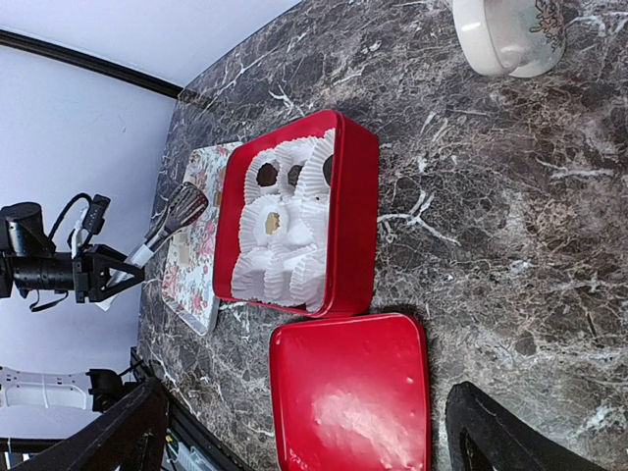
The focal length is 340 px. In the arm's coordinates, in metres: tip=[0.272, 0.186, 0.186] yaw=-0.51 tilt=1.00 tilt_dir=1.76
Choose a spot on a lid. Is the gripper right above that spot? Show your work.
Lid: pixel (349, 380)
Spot straight below the gripper: (478, 349)
Gap right in the picture ≈ -0.121 m
Gap up in the picture ≈ -0.029 m
Picture right, in the arm's axes = (cos(yaw), sin(yaw)) = (cos(-0.51), sin(-0.51)) = (0.873, -0.488)
Picture up, in the arm's axes = (-sin(yaw), cos(yaw)) = (0.488, 0.873)
Move = gap right × picture right + gap up × picture up = -0.121 × (0.873, -0.488) + (-0.029) × (0.488, 0.873) = (-0.120, 0.034) m
New position = tip + move = (0.272, 0.186) + (-0.120, 0.034) = (0.152, 0.220) m
Length of the move = √((-0.120)² + 0.034²) = 0.125 m
Lined up (within 0.02 m)? 0.125 ≥ 0.02, so no
